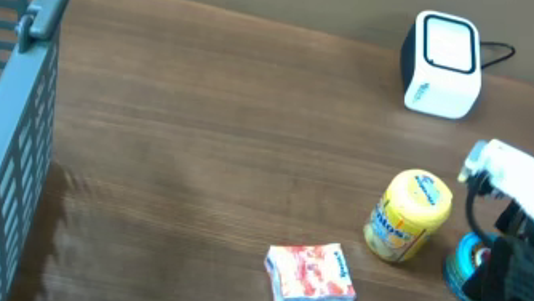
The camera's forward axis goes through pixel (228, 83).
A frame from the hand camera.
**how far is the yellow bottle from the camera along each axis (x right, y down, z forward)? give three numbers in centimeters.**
(16.5, 12.1, 46.9)

